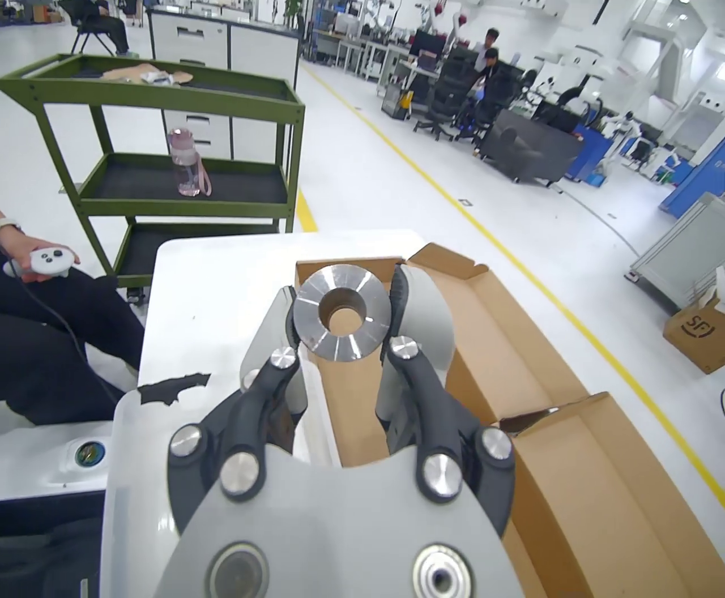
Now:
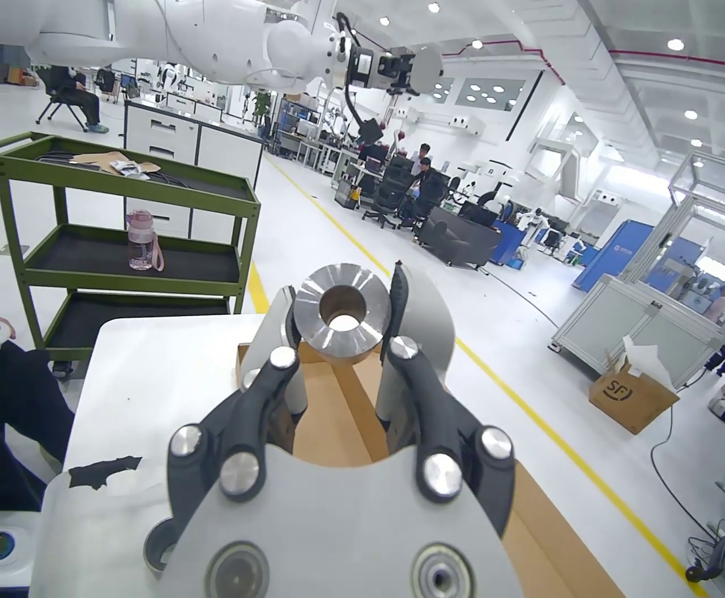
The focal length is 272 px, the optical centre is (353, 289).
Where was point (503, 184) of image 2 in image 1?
[592, 77]
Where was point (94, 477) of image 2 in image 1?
[164, 393]
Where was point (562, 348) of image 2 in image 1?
[640, 278]
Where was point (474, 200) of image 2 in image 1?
[554, 99]
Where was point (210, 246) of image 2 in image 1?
[254, 167]
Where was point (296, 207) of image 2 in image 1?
[339, 122]
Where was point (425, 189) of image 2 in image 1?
[491, 88]
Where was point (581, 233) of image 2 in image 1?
[677, 144]
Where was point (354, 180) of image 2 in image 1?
[405, 83]
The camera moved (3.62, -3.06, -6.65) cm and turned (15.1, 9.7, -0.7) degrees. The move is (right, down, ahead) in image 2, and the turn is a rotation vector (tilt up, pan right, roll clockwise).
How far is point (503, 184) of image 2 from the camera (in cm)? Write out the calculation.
Same point in image 1: (592, 77)
Lens distortion: too large to triangulate
Depth by eye ≈ 342.7 cm
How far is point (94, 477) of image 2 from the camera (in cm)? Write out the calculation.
Same point in image 1: (164, 393)
Lens distortion: too large to triangulate
Depth by eye ≈ 26.4 cm
